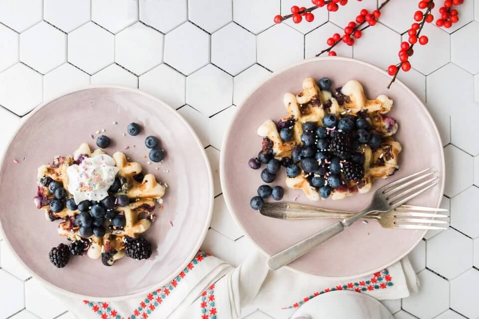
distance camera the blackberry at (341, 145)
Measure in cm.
The depth is 65.9 cm.

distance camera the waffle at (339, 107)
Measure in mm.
I'd estimate 692 mm.

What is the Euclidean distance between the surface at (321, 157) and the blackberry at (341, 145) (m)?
Close to 0.029 m.

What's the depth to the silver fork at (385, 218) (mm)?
Depth: 702 mm.

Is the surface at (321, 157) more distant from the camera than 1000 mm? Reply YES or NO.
NO.

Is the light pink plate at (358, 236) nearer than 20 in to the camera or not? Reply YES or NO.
NO.

